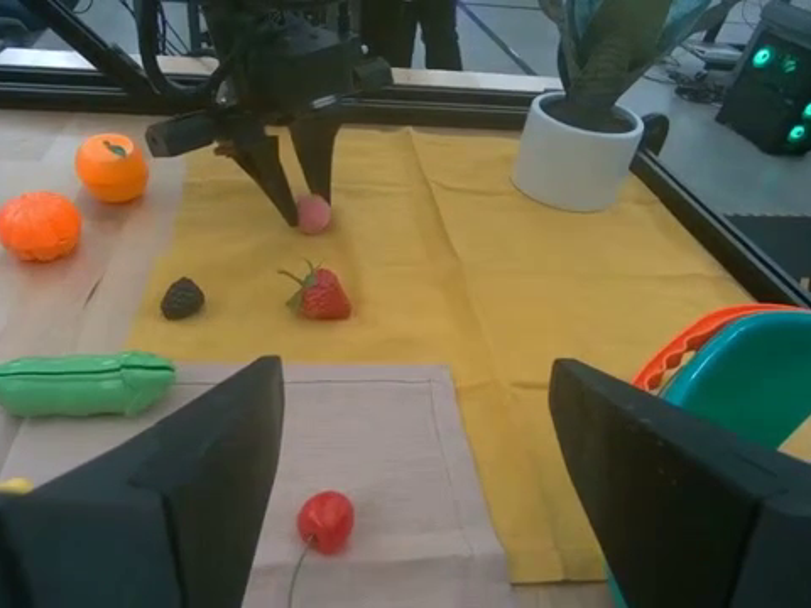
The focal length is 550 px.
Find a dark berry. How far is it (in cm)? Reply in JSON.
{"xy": [181, 298], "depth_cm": 34.3}
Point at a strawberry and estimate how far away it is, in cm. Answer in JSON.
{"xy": [320, 294], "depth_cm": 34.6}
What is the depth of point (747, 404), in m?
0.267
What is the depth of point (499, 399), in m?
0.320
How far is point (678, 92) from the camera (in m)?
3.385
